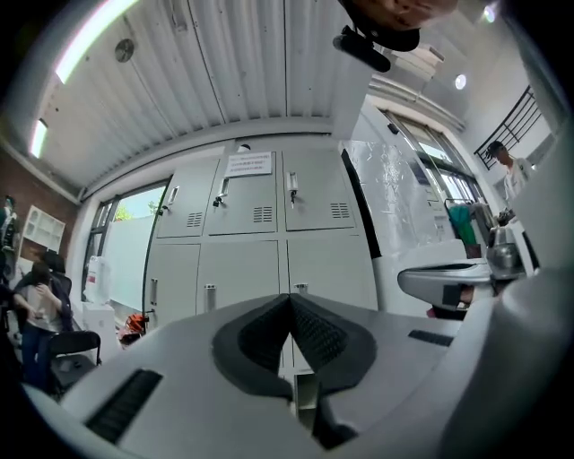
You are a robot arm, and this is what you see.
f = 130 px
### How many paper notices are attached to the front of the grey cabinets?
One

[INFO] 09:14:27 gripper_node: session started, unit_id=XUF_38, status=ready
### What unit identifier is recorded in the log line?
XUF_38

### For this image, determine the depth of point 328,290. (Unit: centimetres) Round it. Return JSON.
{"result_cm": 38}

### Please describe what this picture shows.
A wide-angle view from a gripper with black fingers shows grey metal cabinets in a room with a corrugated ceiling, with people at the sides.

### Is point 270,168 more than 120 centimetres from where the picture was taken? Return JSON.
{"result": false}

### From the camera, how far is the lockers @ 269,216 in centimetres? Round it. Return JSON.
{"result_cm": 48}

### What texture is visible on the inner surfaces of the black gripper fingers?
A fine, bumpy grid texture

